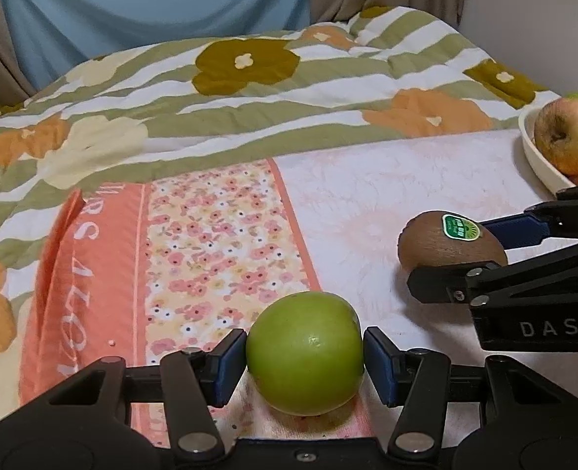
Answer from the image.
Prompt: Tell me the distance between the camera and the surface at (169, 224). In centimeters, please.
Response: 26.3 cm.

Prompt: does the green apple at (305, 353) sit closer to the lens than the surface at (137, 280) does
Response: Yep.

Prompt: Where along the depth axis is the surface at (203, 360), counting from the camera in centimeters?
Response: 10.9 cm.

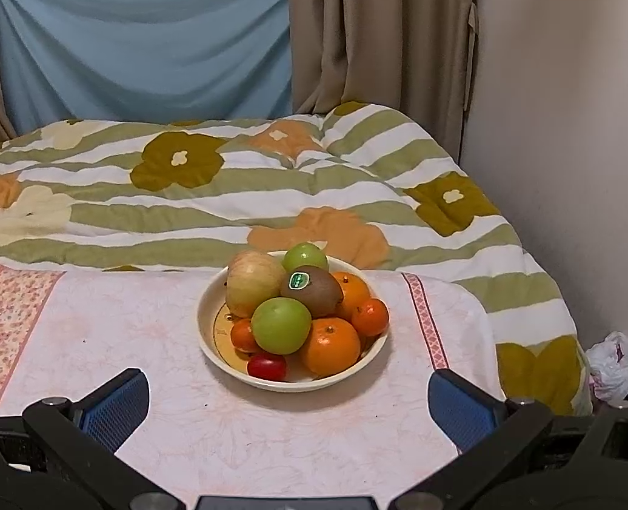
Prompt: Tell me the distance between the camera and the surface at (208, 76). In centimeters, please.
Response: 155.8 cm.

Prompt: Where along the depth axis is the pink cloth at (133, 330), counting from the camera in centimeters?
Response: 46.7 cm.

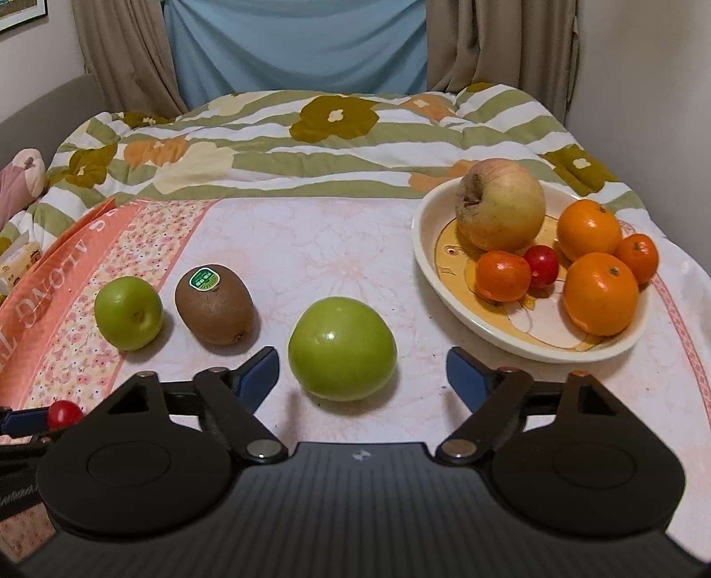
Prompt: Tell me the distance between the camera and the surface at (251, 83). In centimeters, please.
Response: 128.4 cm.

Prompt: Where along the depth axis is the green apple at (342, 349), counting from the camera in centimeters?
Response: 15.4 cm.

